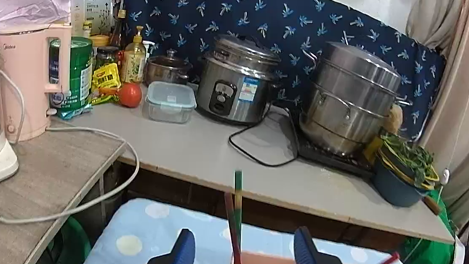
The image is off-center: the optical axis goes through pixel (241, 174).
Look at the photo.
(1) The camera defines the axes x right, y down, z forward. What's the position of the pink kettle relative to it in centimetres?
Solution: (-43.4, -17.2, 38.2)
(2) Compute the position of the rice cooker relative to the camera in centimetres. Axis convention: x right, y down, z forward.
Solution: (-1.8, -23.4, 74.3)
